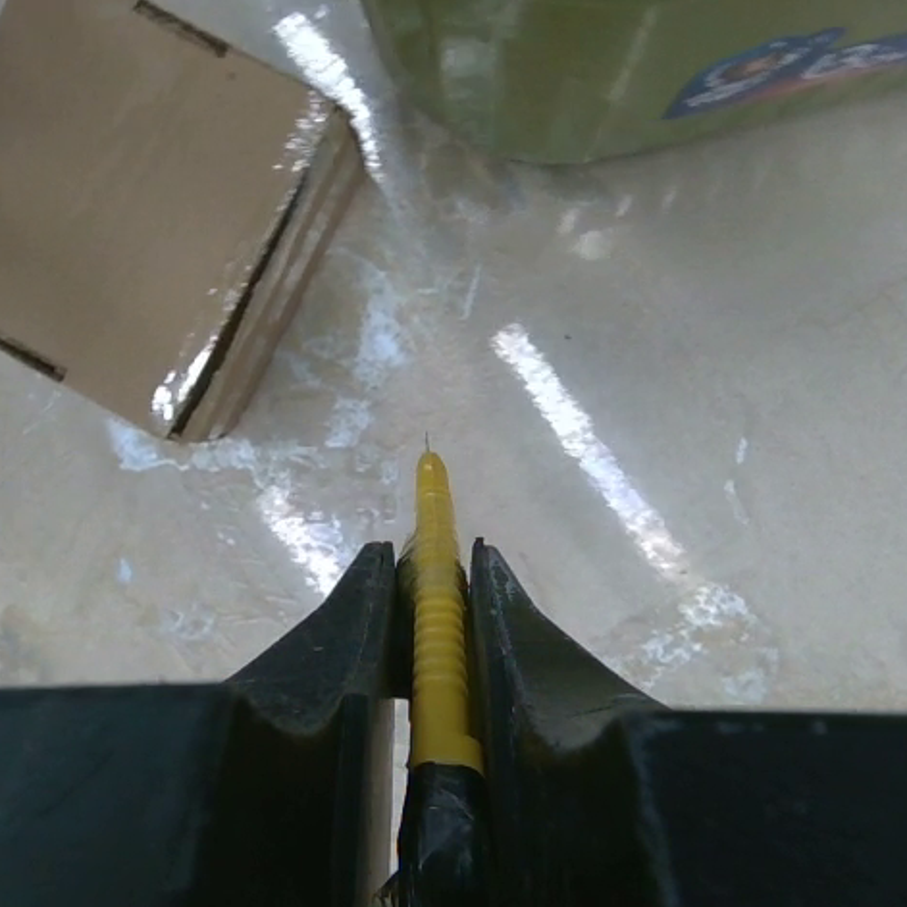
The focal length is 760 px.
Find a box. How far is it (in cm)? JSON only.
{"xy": [131, 197], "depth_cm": 21.8}
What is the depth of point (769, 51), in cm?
17.1
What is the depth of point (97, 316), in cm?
22.1
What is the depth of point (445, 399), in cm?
28.0
